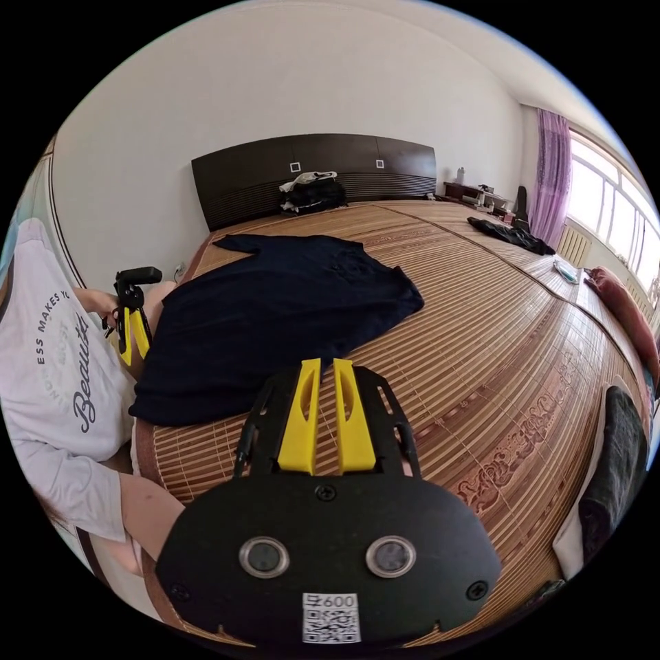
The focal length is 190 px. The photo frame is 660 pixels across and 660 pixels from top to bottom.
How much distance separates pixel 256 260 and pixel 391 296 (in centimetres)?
49.5

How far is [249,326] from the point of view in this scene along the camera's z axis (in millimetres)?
398

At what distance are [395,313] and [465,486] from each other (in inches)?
12.72

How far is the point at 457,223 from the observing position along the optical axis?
0.876m

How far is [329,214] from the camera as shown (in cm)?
105.9

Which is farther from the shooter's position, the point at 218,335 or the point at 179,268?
the point at 179,268

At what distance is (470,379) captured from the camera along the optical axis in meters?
0.264

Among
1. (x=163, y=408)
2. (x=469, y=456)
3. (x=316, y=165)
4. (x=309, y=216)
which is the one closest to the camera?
(x=469, y=456)

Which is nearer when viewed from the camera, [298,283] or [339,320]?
[339,320]

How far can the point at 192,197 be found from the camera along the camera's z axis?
112.5cm

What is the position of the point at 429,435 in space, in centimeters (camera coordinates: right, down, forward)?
(12.9, 12.7, 21.5)

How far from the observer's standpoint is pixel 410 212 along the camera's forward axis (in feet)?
3.277

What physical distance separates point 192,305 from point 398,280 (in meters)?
0.588

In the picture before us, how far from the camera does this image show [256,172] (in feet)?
3.844

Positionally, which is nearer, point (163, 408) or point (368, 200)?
point (163, 408)

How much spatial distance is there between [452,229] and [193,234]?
2.012 m

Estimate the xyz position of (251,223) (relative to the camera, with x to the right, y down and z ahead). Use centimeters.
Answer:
(-56.8, -83.1, 119.3)

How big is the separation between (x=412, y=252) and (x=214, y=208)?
1.595 m

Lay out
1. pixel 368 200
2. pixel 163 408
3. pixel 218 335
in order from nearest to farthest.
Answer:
pixel 163 408
pixel 218 335
pixel 368 200

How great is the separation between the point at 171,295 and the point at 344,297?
606 millimetres

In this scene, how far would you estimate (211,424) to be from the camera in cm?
25.7

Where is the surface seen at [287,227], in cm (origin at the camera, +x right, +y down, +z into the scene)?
(-23.3, -59.4, 92.7)

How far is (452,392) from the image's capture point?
256 millimetres
